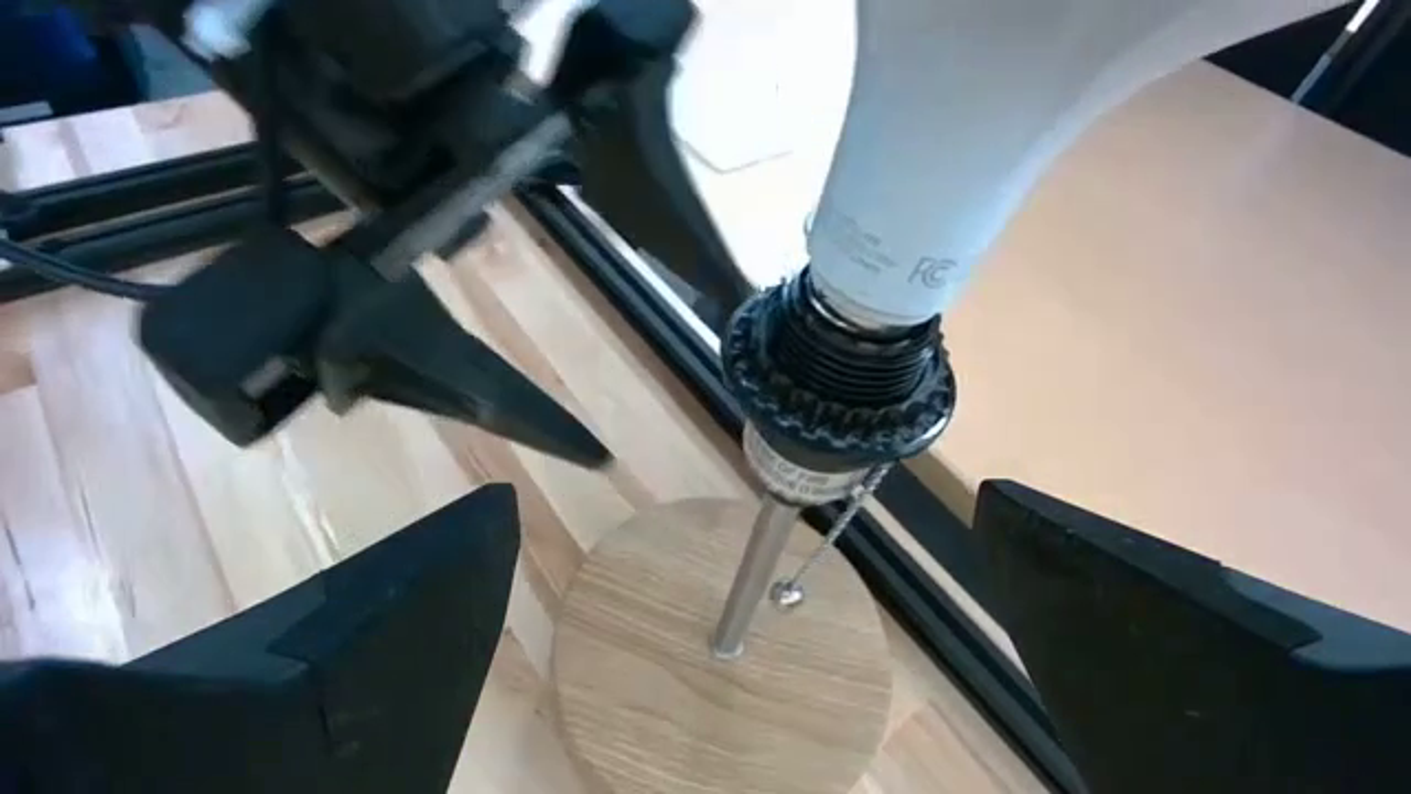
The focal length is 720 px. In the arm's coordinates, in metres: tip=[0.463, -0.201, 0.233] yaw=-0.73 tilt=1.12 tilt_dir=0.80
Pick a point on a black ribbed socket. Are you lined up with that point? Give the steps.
Black ribbed socket: pixel (841, 395)
Where the gripper would land if it went straight down: below the image
Offset right in the image ~ 0.018 m
Offset up in the image ~ 0.039 m
Image right, in the arm's axes = (cos(yaw), sin(yaw)) = (cos(-0.73), sin(-0.73)) = (0.745, -0.667)
Image up, in the arm's axes = (-sin(yaw), cos(yaw)) = (0.667, 0.745)
Move = offset right * image right + offset up * image up = 0.018 * (0.745, -0.667) + 0.039 * (0.667, 0.745) = (0.039, 0.017) m
Target = tip + move = (0.463, -0.201) + (0.039, 0.017) = (0.502, -0.184) m
Length of the move = sqrt(0.039**2 + 0.017**2) = 0.043 m
Lined up (within 0.02 m)? 0.043 >= 0.02, so no
